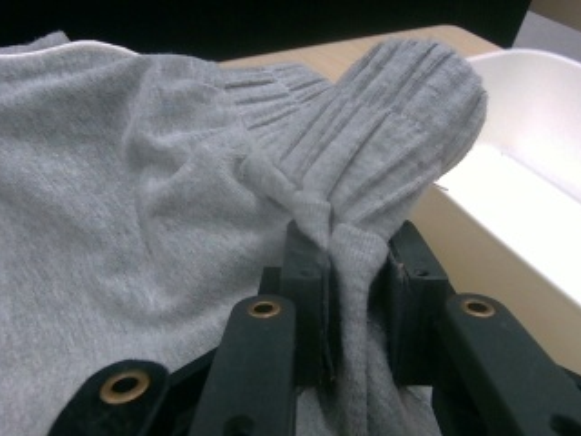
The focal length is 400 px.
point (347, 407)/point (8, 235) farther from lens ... point (8, 235)
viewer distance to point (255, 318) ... 65 mm
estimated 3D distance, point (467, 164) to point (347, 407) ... 328 mm
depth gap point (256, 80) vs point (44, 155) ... 39 mm
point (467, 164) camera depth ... 354 mm
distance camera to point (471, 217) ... 180 mm
